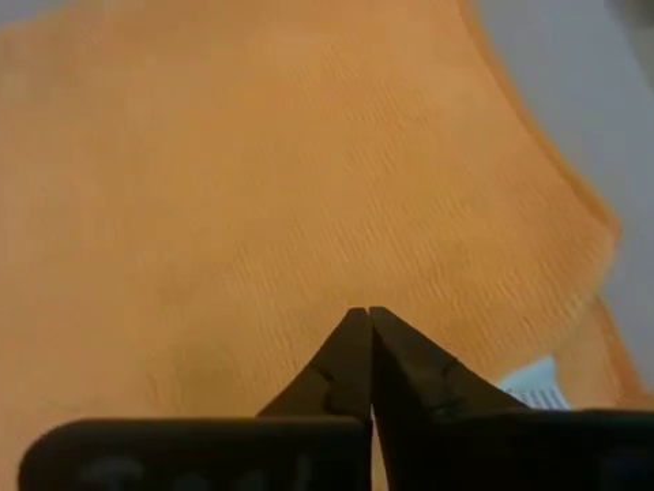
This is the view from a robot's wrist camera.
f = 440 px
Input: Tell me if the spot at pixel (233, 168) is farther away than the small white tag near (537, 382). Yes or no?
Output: yes
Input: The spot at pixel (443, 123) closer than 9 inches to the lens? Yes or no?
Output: yes
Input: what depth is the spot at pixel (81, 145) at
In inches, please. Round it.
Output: 6 inches
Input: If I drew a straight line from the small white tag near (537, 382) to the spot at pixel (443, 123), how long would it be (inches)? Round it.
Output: 3 inches
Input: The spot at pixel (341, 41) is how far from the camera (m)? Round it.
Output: 0.16 metres
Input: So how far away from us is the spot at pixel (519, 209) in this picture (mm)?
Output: 141 millimetres
